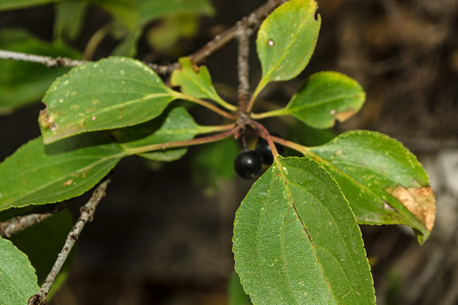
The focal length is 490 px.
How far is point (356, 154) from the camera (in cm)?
12.2
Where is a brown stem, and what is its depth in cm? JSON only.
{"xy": [187, 142], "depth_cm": 12.6}
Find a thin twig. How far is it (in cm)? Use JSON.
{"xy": [243, 67], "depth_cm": 13.3}
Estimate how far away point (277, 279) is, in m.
0.105
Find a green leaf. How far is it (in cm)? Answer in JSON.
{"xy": [309, 265], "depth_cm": 10.4}
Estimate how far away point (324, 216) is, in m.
0.108
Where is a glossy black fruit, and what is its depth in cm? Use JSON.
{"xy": [267, 150], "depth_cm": 13.3}
